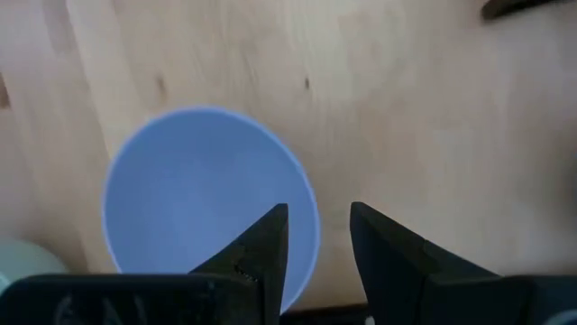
The lavender bowl located at [208, 203] — left of the gripper or not? Write 1 for yes and 0 for no.
1
How far does the camera sit from the lavender bowl located at [208, 203] (cm)? Answer in a sentence.
Relative to the camera, the lavender bowl located at [208, 203] sits at a depth of 23.7 cm.
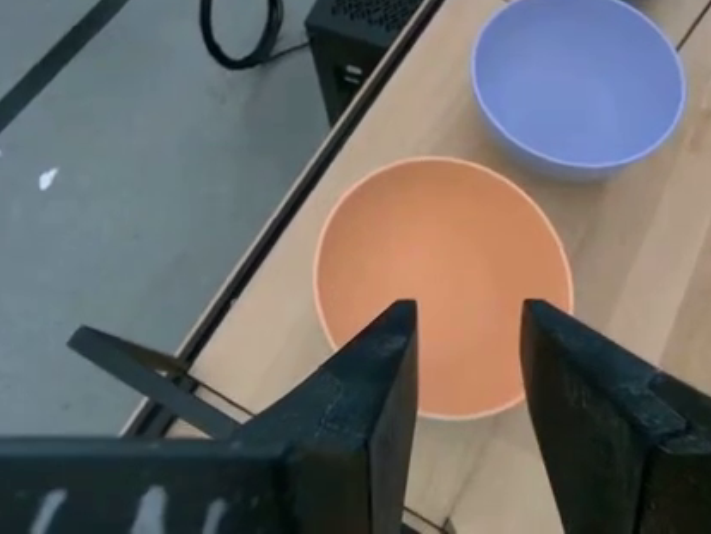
How far does the camera sit from the orange bowl located at [445, 280] (cm)? Answer in a sentence.
Relative to the camera, the orange bowl located at [445, 280] sits at a depth of 36.2 cm.
